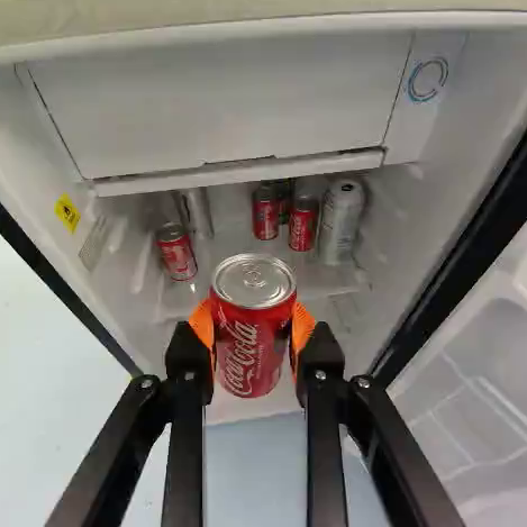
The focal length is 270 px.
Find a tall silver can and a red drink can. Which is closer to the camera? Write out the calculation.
Tall silver can: pixel (344, 200), depth ≈ 42.8 cm
Red drink can: pixel (254, 291), depth ≈ 12.8 cm
Depths: 12.8 < 42.8
Closer to the camera: red drink can
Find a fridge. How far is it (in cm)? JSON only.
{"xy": [459, 114], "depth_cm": 25.9}
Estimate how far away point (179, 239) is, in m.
0.458
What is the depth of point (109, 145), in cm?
26.0
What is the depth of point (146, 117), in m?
0.246
